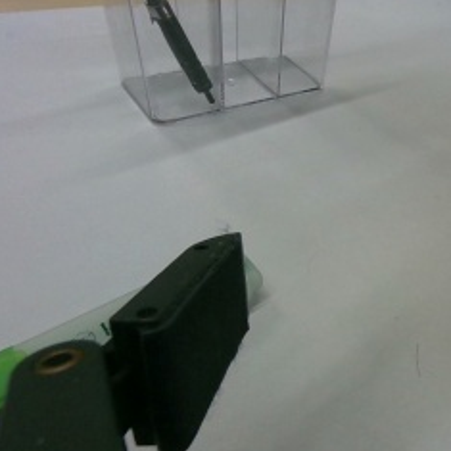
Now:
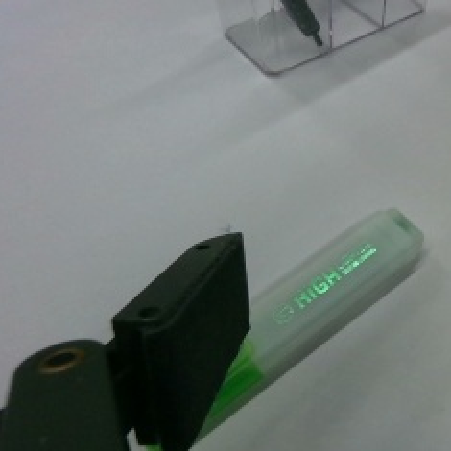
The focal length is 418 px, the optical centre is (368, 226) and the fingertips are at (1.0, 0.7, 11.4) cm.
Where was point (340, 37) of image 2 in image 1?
[236, 99]
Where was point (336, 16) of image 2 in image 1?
[236, 81]
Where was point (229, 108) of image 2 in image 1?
[104, 147]
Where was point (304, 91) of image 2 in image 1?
[187, 140]
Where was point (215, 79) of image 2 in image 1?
[99, 120]
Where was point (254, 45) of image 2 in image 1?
[146, 95]
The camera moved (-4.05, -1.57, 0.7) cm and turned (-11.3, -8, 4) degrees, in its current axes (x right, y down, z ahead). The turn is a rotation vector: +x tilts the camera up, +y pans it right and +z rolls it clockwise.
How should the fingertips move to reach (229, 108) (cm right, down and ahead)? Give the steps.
In image 1: (104, 147)
Lens distortion: small
With the camera's turn undone = (104, 147) rotated by (11.3, 8, -4) degrees = (161, 84)
Parallax in x = 161 - 229 = -68 px
Pixels from centre = 161 - 368 = -207 px
Depth = (focal length · move right - pixels from centre · move ahead) / parallax = (418 · (-4.05) - (-207) · 0.7) / (-68) = (-1692.9 - (-144.9)) / (-68) = -1548 / (-68) = 22.8 cm
Right of the camera = (x - centre x) · depth / focal length = (229 - 368) · 22.8 / 418 = -7.6 cm
Down from the camera = (y - centre y) · depth / focal length = (108 - 226) · 22.8 / 418 = -6.4 cm
Offset = (right, down, depth) - fingertips = (-7.6, -6.4, 22.8) - (1.0, 0.7, 11.4) = (-8.6, -7.1, 11.4) cm
Would closing now pinch that exact spot? no
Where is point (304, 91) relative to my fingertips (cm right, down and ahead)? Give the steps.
In image 1: (187, 140)
Lens distortion: small
With the camera's turn undone = (187, 140) rotated by (11.3, 8, -4) degrees = (236, 67)
Parallax in x = 236 - 304 = -68 px
Pixels from centre = 236 - 368 = -132 px
Depth = (focal length · move right - pixels from centre · move ahead) / parallax = (418 · (-4.05) - (-132) · 0.7) / (-68) = (-1692.9 - (-92.4)) / (-68) = -1600.5 / (-68) = 23.5 cm
Right of the camera = (x - centre x) · depth / focal length = (304 - 368) · 23.5 / 418 = -3.6 cm
Down from the camera = (y - centre y) · depth / focal length = (91 - 226) · 23.5 / 418 = -7.6 cm
Offset = (right, down, depth) - fingertips = (-3.6, -7.6, 23.5) - (1.0, 0.7, 11.4) = (-4.6, -8.3, 12.1) cm
Would closing now pinch that exact spot? no
